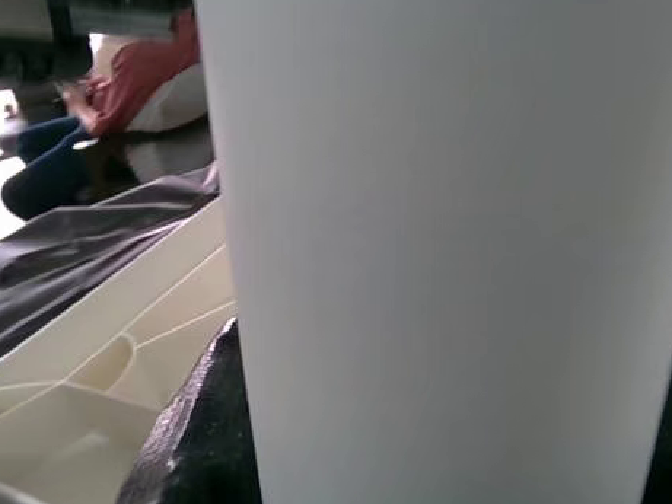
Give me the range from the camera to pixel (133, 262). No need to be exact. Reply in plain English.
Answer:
From the viewpoint of this photo, pixel (133, 262) is 36 centimetres away.
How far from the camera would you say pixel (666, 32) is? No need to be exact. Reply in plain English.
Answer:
Relative to the camera, pixel (666, 32) sits at a depth of 4 centimetres.
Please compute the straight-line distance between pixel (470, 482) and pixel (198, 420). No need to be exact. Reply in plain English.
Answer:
The 3D distance between pixel (470, 482) and pixel (198, 420) comes to 3 centimetres.
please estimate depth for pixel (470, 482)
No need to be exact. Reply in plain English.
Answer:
The z-distance from the camera to pixel (470, 482) is 5 centimetres.
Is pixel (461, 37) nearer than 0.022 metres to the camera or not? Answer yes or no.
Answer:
No
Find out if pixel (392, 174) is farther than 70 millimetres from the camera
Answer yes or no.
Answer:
No
